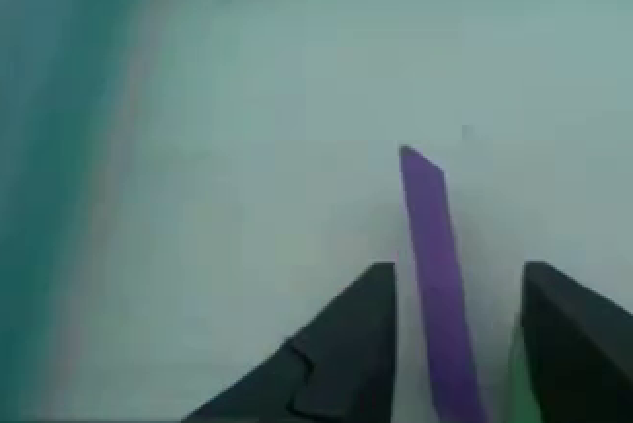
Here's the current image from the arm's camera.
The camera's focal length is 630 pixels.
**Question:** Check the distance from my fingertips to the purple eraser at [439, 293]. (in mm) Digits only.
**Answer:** 13

